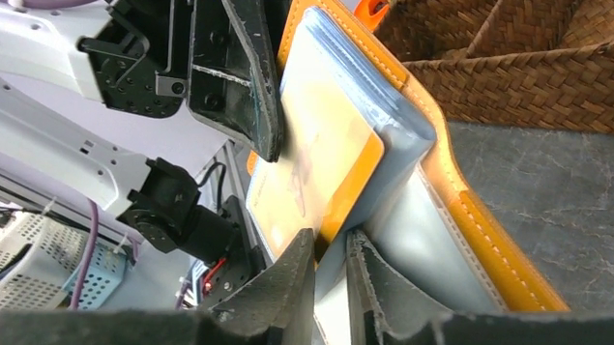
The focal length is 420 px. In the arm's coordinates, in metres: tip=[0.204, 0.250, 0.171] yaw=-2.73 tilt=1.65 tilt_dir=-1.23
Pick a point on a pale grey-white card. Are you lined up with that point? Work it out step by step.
Pale grey-white card: pixel (308, 139)
Going straight down, the gripper lands at: (329, 235)
Offset right in the image ≈ 0.011 m (measured in the arm's xy plane; from this camera angle, the point appears left of the landing spot)
Offset up in the image ≈ 0.023 m
Image right, in the arm's axes = (cos(yaw), sin(yaw)) = (cos(-2.73), sin(-2.73)) = (-0.916, -0.400)
Image up, in the arm's axes = (-sin(yaw), cos(yaw)) = (0.400, -0.916)
Move = offset right * image right + offset up * image up = 0.011 * (-0.916, -0.400) + 0.023 * (0.400, -0.916) = (-0.001, -0.025) m
New position = tip + move = (0.204, 0.250) + (-0.001, -0.025) = (0.203, 0.225) m
Distance to move = sqrt((-0.001)^2 + (-0.025)^2) = 0.025 m
Lined up (within 0.02 m)? 0.025 >= 0.02, so no
